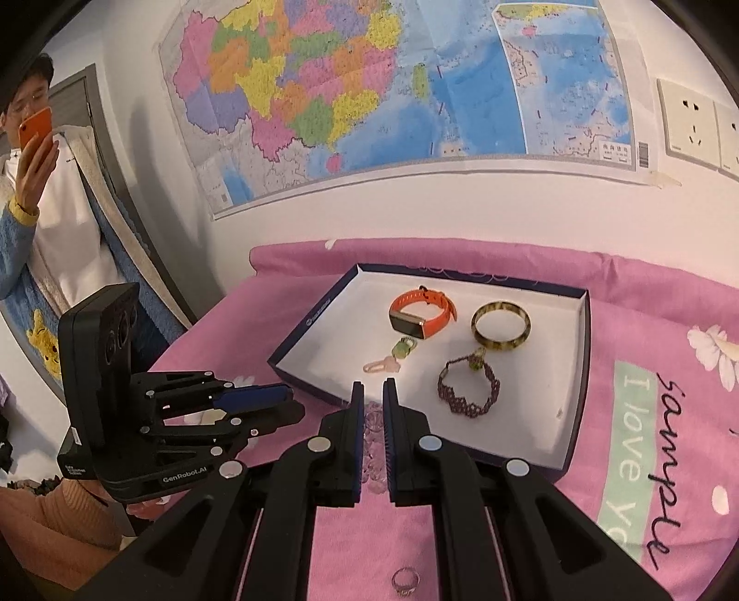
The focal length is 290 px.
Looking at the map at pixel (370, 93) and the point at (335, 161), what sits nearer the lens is the map at pixel (370, 93).
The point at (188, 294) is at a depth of 131.6 centimeters.
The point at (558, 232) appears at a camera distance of 27.7 centimeters.
